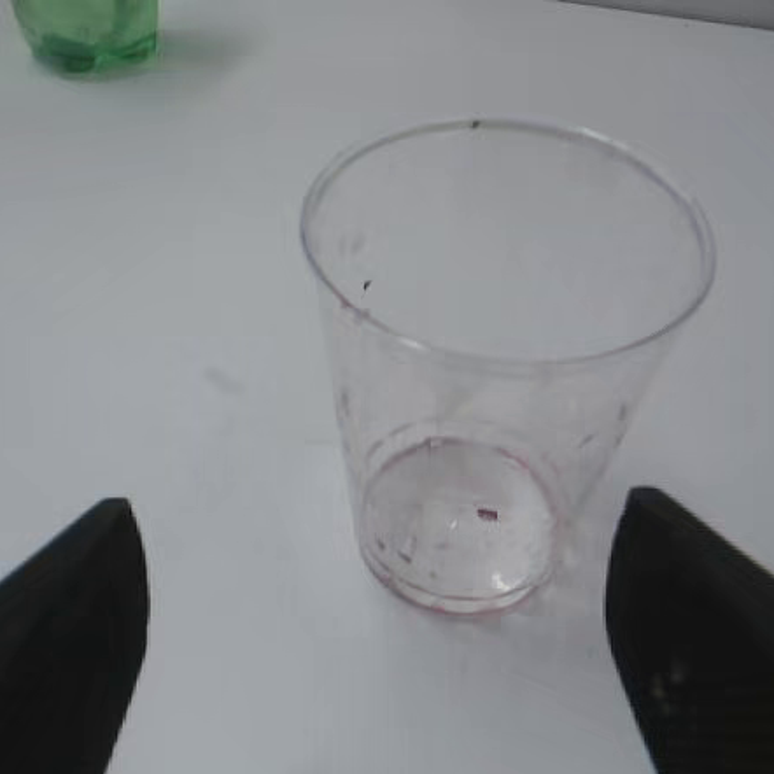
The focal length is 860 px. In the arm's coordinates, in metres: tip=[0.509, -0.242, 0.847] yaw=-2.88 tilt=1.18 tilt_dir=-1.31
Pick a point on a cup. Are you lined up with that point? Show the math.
Cup: pixel (503, 368)
Where the gripper would land if lowered vertically: (371, 771)
Gap right in the image ≈ 0.018 m
Gap up in the image ≈ 0.027 m
Image right, in the arm's axes = (cos(yaw), sin(yaw)) = (cos(-2.88), sin(-2.88)) = (-0.966, -0.259)
Image up, in the arm's axes = (-sin(yaw), cos(yaw)) = (0.259, -0.966)
Move = gap right × image right + gap up × image up = 0.018 × (-0.966, -0.259) + 0.027 × (0.259, -0.966) = (-0.010, -0.031) m
New position = tip + move = (0.509, -0.242) + (-0.010, -0.031) = (0.499, -0.273) m
Distance to move = √((-0.010)² + (-0.031)²) = 0.033 m
Lined up (within 0.02 m)? 0.033 ≥ 0.02, so no
